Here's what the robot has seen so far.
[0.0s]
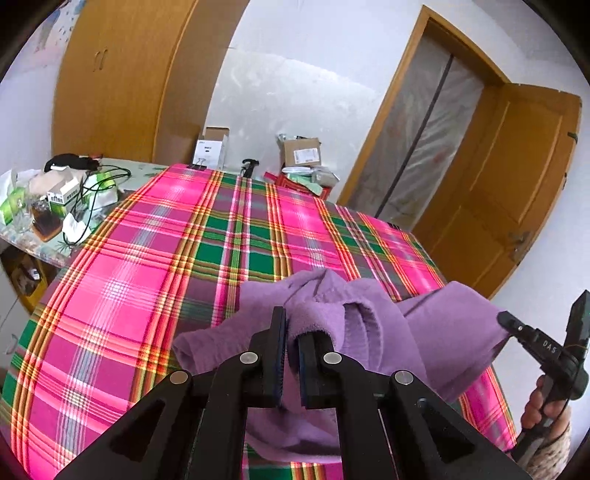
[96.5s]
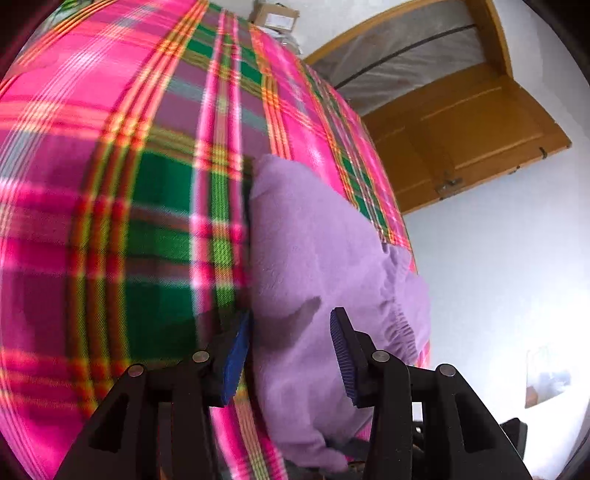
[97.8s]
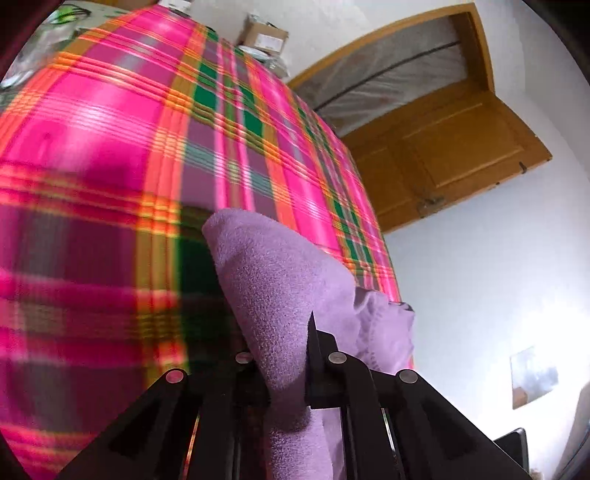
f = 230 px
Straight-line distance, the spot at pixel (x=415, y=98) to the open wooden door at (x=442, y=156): 75.6 centimeters.
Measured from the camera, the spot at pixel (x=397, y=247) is 141.6 centimeters away.
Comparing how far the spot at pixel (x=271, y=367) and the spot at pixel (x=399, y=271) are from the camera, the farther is the spot at pixel (x=399, y=271).
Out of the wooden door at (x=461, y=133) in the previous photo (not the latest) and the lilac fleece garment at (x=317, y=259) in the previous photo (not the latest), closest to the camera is the lilac fleece garment.
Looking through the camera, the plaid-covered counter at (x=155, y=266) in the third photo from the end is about 25.1 centimeters away.
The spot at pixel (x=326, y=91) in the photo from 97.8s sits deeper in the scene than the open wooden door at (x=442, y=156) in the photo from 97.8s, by 25.1 centimeters.
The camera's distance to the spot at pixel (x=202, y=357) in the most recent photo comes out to 11.6 centimeters.
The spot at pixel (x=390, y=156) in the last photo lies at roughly 147.7 centimeters from the camera.
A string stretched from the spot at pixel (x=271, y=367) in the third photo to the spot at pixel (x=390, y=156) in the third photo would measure 175.6 centimeters.
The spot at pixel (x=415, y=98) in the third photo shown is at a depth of 144.5 centimeters.
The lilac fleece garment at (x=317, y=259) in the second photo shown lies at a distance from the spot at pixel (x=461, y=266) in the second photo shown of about 137.6 centimeters.
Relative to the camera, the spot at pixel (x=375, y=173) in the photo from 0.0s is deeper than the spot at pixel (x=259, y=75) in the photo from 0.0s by 60.0 centimeters.
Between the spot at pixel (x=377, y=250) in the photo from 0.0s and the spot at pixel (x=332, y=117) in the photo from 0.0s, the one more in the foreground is the spot at pixel (x=377, y=250) in the photo from 0.0s.
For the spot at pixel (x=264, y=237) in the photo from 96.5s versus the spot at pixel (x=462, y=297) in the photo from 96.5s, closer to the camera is the spot at pixel (x=264, y=237) in the photo from 96.5s.
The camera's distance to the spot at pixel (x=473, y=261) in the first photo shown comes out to 105.0 centimeters.
